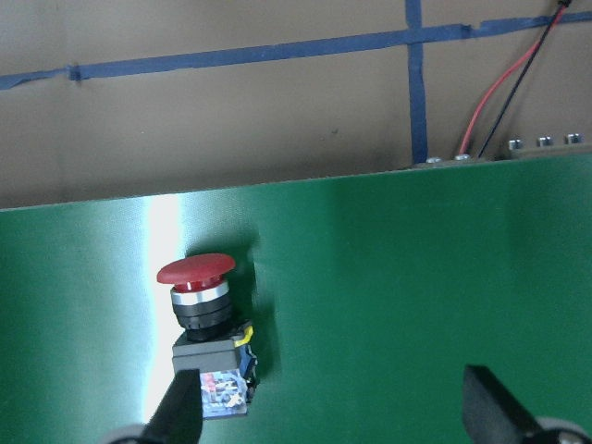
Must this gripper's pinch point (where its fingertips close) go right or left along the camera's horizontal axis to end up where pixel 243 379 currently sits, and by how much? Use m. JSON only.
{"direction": "left", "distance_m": 0.039}

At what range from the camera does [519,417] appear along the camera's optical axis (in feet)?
0.364

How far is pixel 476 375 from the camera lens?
0.135 meters

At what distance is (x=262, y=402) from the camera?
0.786 ft

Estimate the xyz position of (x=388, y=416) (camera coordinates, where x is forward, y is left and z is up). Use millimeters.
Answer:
(232, -49, -105)

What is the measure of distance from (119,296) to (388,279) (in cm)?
15.0

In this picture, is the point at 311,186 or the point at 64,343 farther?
the point at 64,343

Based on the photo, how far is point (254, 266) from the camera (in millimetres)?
234

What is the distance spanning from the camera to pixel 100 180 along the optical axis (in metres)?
0.311

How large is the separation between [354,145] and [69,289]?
0.197 m

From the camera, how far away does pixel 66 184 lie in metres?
0.314

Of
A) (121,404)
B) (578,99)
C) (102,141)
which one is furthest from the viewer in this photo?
(102,141)

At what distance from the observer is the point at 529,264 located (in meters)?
0.219

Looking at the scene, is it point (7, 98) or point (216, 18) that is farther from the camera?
point (7, 98)

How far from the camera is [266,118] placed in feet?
0.969

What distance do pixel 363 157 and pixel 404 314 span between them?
112mm

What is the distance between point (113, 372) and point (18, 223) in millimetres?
101

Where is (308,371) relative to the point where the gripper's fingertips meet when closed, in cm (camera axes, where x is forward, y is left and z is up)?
(7.5, 0.6, -2.4)

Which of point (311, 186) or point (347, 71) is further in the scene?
point (347, 71)

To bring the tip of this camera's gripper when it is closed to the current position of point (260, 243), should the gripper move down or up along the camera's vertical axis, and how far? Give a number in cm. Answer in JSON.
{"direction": "up", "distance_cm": 4.6}

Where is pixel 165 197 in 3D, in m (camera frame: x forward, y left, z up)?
(0.236, 0.073, 0.013)

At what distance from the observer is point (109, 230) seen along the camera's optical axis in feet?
0.792

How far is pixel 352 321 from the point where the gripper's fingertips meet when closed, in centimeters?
7.3

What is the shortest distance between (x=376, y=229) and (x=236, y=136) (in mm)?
128

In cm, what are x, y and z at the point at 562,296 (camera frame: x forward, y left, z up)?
(21.9, -13.5, -3.8)

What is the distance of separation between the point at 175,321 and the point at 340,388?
0.325 ft

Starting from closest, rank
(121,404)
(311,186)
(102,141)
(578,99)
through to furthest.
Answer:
(311,186), (121,404), (578,99), (102,141)
